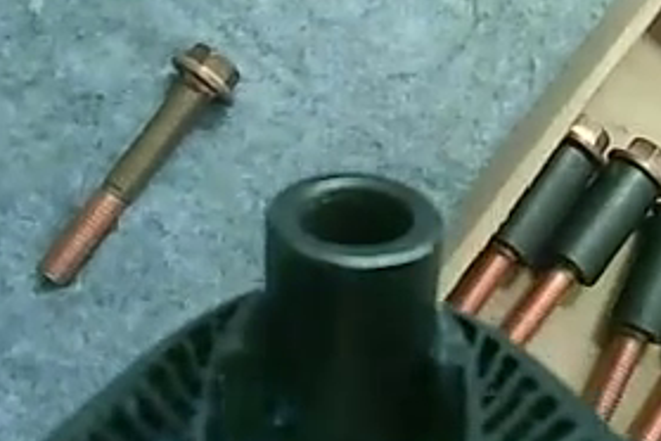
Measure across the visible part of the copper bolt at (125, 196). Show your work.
True size ≈ 7.3 cm
Opposite edges: (71, 280), (219, 54)
Size in the image = sqrt((219 - 71)^2 + (280 - 54)^2) = 270 px
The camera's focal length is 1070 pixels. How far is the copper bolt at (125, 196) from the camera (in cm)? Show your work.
Depth = focal length * true size / size in the image = 1070 * 7.3 / 270 = 28.9 cm
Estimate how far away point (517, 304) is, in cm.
30.6
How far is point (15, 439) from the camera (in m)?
0.279
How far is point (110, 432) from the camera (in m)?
0.098
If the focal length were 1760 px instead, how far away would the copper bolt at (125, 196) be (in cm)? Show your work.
Depth = focal length * true size / size in the image = 1760 * 7.3 / 270 = 47.6 cm
